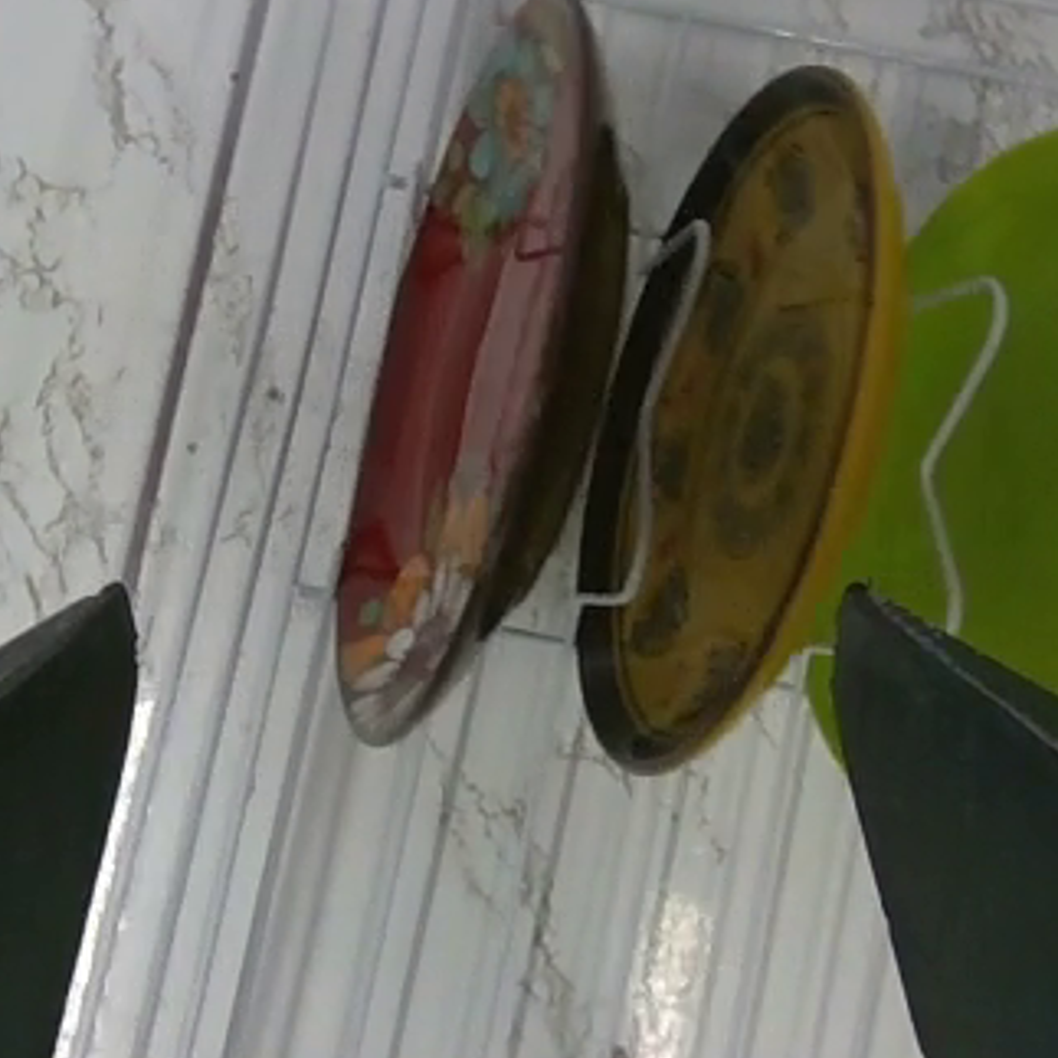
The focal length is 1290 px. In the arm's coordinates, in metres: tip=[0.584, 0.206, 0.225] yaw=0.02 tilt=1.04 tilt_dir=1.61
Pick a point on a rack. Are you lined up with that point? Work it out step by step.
Rack: at (460, 977)
Going straight down, the gripper lands at: (498, 640)
Error right in the picture ≈ -0.016 m
Error up in the picture ≈ -0.086 m
Picture right, in the arm's axes = (cos(yaw), sin(yaw)) = (cos(0.02), sin(0.02)) = (1.000, 0.020)
Picture up, in the arm's axes = (-sin(yaw), cos(yaw)) = (-0.020, 1.000)
Move = error right × picture right + error up × picture up = -0.016 × (1.000, 0.020) + (-0.086) × (-0.020, 1.000) = (-0.014, -0.086) m
New position = tip + move = (0.584, 0.206) + (-0.014, -0.086) = (0.570, 0.120) m
Length of the move = √((-0.014)² + (-0.086)²) = 0.087 m
Lined up (within 0.02 m)? 0.087 ≥ 0.02, so no
